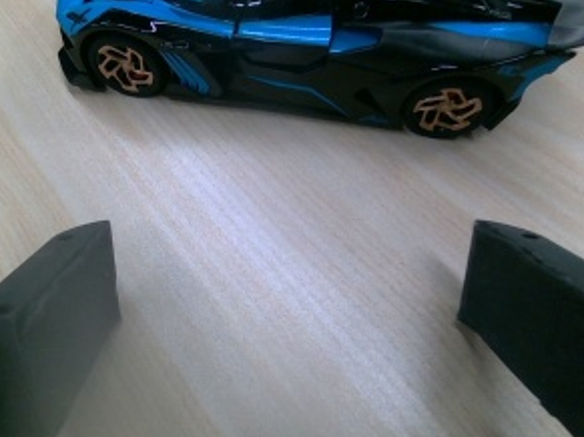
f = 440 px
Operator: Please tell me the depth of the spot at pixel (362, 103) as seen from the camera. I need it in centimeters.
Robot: Roughly 12.2 cm from the viewpoint.
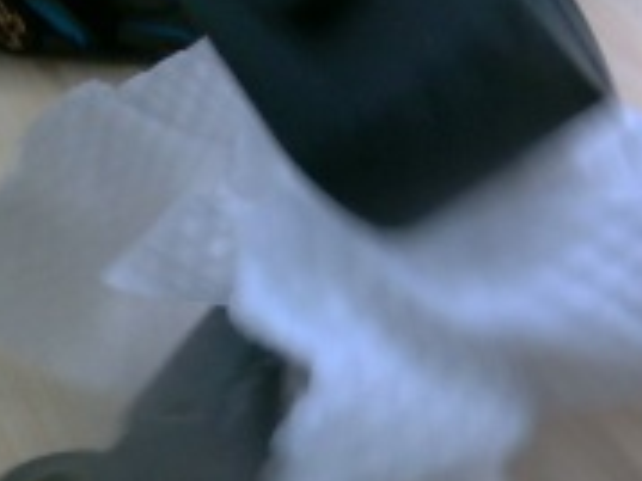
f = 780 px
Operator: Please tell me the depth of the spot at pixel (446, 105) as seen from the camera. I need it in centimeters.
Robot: Roughly 6.7 cm from the viewpoint.
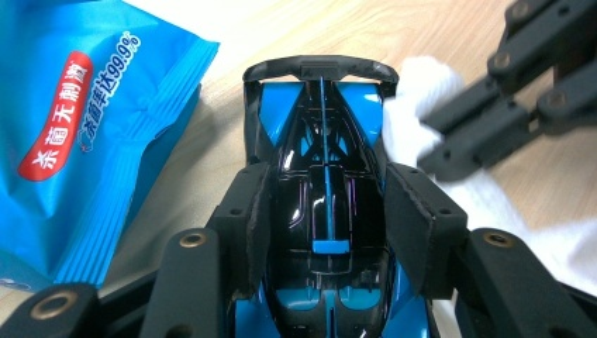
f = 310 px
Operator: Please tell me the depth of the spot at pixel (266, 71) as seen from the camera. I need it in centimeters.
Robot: Roughly 13.3 cm from the viewpoint.
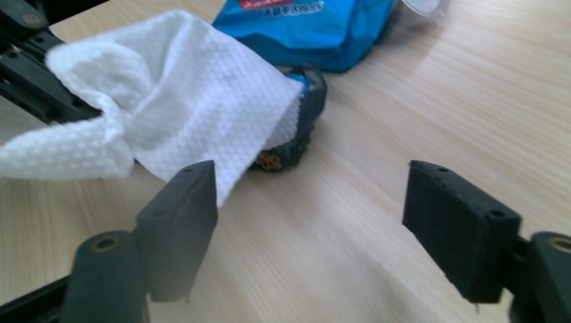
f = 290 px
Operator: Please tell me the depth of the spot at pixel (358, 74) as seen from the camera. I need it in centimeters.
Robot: Roughly 22.5 cm from the viewpoint.
